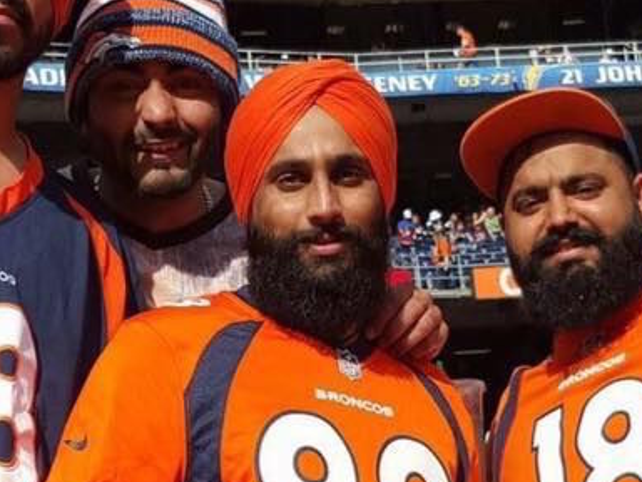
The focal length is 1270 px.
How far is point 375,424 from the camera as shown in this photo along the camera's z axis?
286cm

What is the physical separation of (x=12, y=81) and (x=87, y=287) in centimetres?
53

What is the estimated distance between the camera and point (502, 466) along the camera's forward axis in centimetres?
356

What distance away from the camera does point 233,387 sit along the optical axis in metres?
2.78

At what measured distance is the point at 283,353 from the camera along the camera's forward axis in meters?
2.92

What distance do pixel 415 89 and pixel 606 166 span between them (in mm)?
18385

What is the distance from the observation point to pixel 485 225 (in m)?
20.6

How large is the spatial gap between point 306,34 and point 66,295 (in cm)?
2184

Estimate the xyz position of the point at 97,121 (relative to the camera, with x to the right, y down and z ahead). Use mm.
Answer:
(-653, -350, 3742)

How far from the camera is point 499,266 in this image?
19283mm

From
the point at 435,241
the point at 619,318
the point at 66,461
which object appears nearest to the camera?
the point at 66,461

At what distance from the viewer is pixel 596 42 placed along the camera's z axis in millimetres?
23417

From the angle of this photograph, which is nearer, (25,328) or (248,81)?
(25,328)

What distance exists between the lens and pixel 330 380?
2.91 m

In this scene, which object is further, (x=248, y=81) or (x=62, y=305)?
(x=248, y=81)

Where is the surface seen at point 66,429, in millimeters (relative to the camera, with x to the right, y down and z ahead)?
(-521, 384, 2647)

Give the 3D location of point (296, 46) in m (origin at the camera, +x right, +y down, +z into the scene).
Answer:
(-0.47, -3.74, 24.35)

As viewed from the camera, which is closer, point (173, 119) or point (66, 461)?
point (66, 461)

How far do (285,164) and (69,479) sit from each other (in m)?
0.90

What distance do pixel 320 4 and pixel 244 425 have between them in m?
22.0

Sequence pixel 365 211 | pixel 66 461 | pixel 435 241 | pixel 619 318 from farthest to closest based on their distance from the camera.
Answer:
pixel 435 241 > pixel 619 318 > pixel 365 211 > pixel 66 461

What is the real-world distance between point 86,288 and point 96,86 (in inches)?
35.1

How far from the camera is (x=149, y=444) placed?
8.55ft
